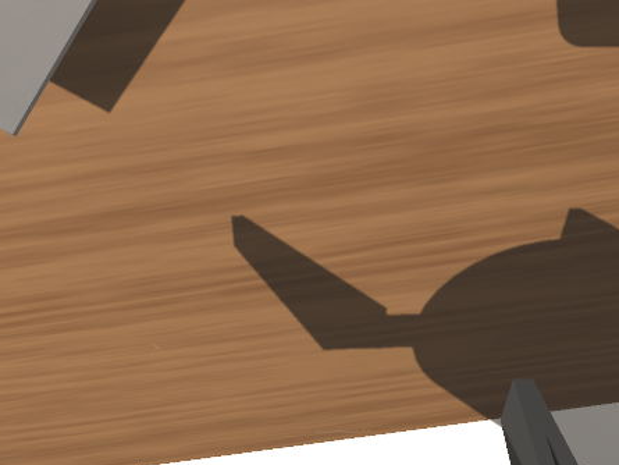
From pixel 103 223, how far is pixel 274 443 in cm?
13.9

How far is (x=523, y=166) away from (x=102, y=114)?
125mm

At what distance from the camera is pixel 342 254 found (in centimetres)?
24.0

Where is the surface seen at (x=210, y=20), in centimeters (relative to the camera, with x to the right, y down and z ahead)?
(-2.5, -5.3, 18.2)

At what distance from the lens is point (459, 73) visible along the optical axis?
0.198 m

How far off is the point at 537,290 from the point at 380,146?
0.089m

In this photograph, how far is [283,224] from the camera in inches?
9.04

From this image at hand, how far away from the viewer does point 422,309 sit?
0.262 metres

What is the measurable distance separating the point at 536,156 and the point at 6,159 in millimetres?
155

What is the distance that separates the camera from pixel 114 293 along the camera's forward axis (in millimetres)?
243

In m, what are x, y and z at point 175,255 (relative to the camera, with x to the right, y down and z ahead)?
(-0.043, 0.007, 0.234)

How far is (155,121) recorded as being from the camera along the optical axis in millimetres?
200

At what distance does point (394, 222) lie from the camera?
0.233m

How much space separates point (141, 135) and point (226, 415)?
0.455ft

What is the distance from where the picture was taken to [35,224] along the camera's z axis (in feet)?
0.724

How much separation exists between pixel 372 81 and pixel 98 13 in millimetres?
73

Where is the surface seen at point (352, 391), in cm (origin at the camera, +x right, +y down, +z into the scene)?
(1.7, 6.4, 29.2)

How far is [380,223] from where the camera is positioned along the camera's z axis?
9.16 inches
